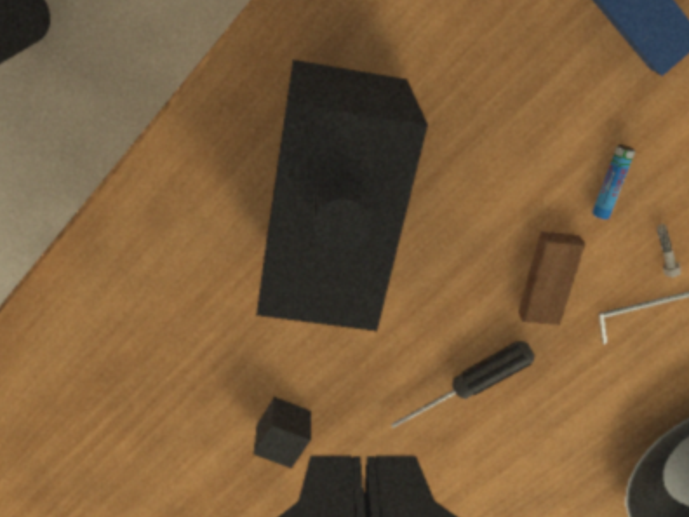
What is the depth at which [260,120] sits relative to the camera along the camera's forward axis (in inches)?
15.23

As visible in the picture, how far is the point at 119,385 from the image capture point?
1.555 feet

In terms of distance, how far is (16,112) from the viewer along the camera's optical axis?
1.015 metres

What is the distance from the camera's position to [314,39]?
1.201 feet

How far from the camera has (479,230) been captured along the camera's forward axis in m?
0.426

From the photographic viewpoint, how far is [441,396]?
478 millimetres

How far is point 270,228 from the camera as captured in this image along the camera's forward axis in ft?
1.082

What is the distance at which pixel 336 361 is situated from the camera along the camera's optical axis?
0.471m

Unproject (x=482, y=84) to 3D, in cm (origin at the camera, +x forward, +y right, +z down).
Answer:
(38.2, 7.7, -9.7)
